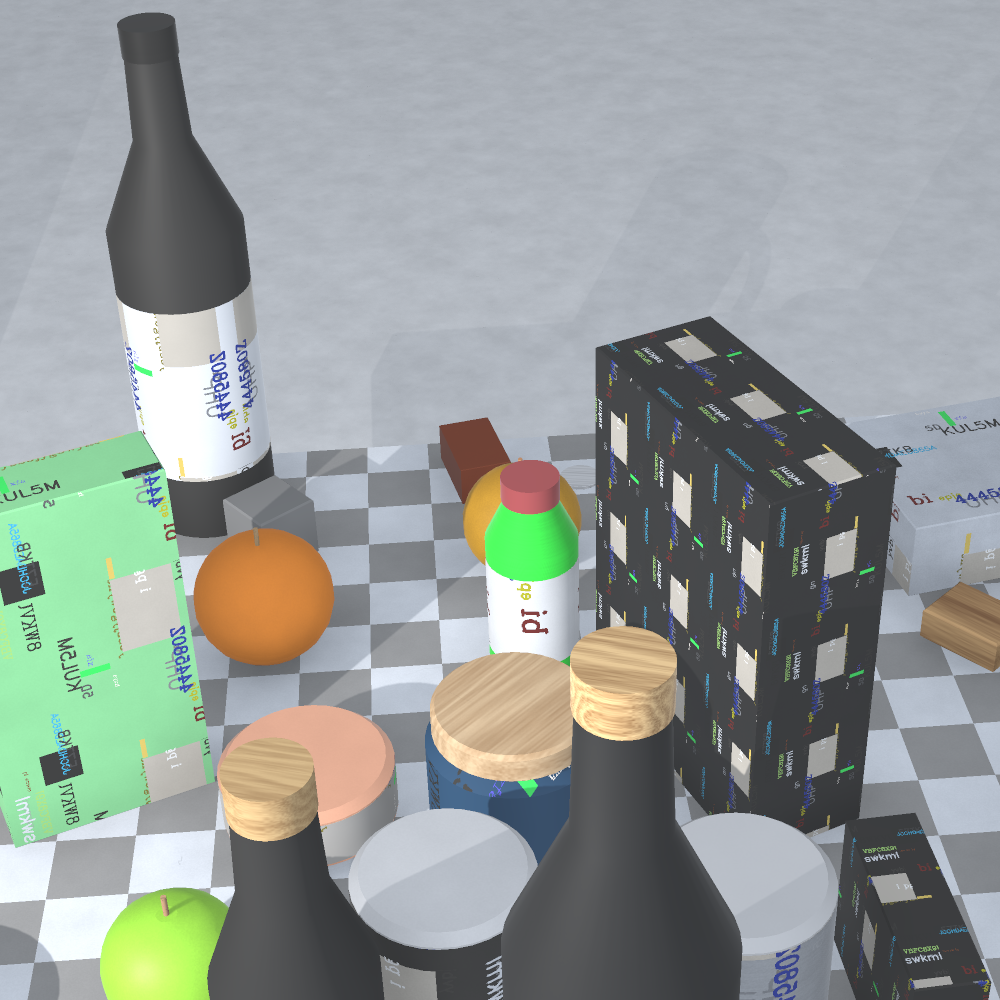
The coin located at (580, 476) has a depth from the camera of 1.14m.
Measured from the camera, the closer of the box located at (901, 918) and the bottle located at (185, 294) is the box.
The estimated depth of the block located at (470, 452) from the camera is 1.12m.
By my estimate, pixel (235, 32) is 3.81m from the camera.
Measured point to point, the box located at (901, 918) and pixel (235, 32) are 3.35m apart.
Seen from the camera, pixel (548, 210) lies further off than pixel (770, 358) by about 0.42m.
